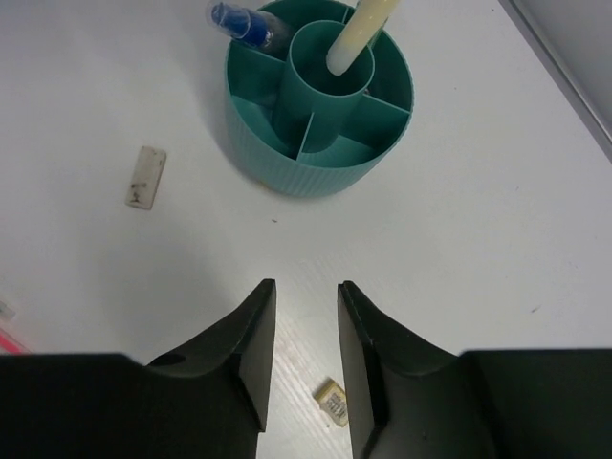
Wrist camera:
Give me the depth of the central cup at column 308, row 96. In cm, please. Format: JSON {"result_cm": 26.1}
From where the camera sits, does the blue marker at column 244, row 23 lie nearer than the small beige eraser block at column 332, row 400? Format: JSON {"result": true}
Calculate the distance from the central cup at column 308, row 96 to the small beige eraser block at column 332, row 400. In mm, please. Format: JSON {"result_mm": 247}
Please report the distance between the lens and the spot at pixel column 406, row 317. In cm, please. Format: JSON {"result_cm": 35.8}
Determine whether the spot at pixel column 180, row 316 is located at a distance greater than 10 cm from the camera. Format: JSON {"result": true}
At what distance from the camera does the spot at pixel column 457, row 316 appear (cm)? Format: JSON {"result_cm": 37.0}
